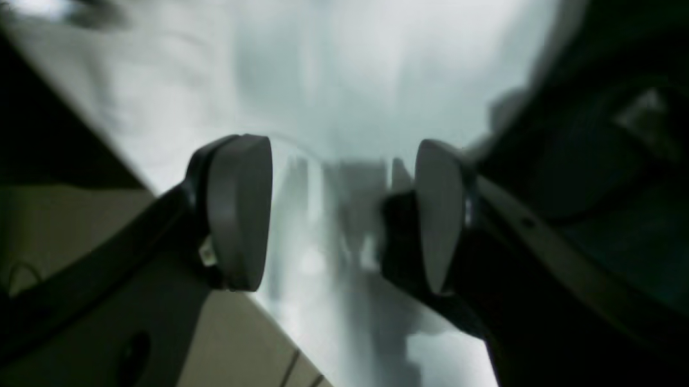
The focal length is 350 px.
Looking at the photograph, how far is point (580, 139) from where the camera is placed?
15.7 cm

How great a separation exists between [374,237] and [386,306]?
0.041 meters

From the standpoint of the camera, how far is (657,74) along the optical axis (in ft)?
0.473

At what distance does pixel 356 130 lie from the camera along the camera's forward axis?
0.658 ft

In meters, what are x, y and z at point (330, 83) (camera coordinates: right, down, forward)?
(-0.008, -0.063, 0.203)

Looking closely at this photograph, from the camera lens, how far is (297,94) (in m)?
0.211

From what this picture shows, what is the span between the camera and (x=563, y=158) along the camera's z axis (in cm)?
16.1

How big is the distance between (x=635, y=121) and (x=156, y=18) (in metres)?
0.284

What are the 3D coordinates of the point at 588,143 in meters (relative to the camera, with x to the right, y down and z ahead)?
(0.108, -0.022, 0.157)

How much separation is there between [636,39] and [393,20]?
0.350 ft

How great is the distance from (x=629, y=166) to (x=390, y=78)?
0.117 meters

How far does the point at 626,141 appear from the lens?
15.2 cm

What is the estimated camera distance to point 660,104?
14.5cm

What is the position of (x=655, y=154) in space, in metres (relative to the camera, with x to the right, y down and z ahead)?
(0.131, -0.016, 0.149)

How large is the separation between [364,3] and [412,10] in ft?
0.088

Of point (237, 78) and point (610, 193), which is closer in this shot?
point (610, 193)

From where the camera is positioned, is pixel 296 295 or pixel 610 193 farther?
pixel 296 295

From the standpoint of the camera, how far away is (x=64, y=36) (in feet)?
0.851

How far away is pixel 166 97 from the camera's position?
0.245 metres

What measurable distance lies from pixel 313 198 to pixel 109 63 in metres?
0.190

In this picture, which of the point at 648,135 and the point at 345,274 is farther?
the point at 345,274
